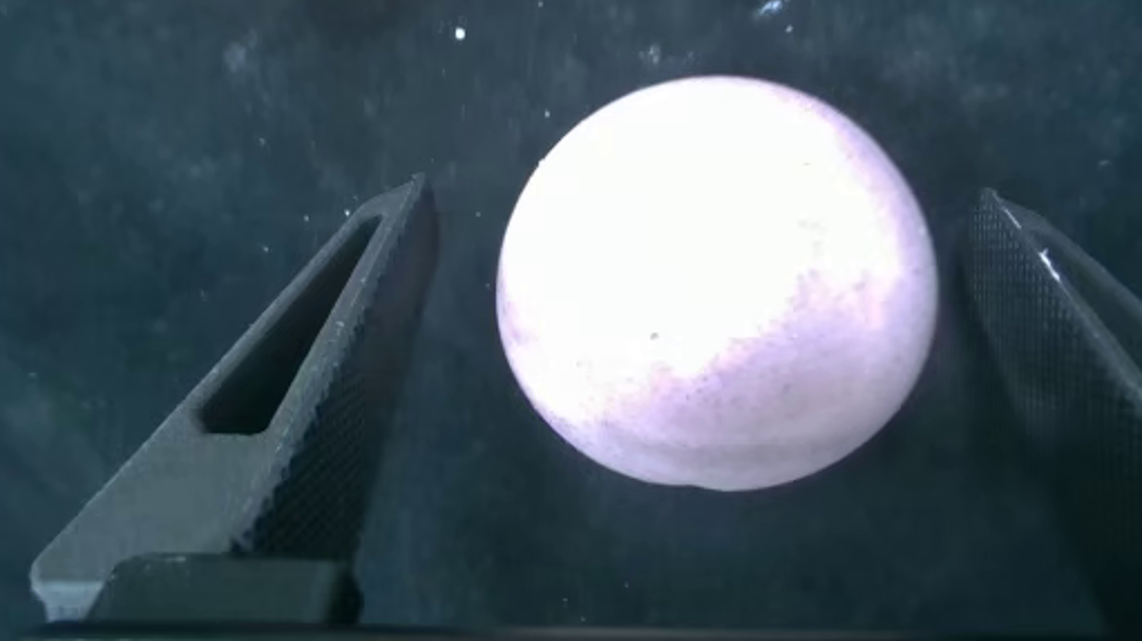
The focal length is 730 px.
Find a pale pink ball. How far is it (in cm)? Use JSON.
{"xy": [718, 275], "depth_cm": 9.3}
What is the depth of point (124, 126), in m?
0.149
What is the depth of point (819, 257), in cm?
9.5
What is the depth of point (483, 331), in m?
0.147
